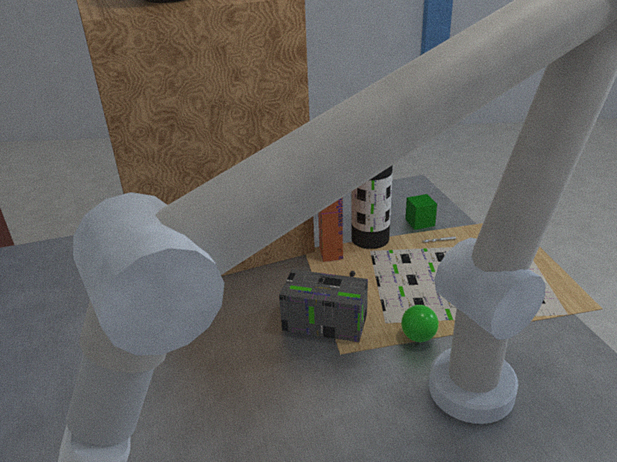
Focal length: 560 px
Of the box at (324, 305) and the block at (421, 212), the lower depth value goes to the box.
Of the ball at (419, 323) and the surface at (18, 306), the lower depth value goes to the ball at (419, 323).
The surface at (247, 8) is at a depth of 0.82 m.
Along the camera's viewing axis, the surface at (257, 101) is 0.89 m out.
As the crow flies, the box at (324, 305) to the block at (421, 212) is 0.38 m.
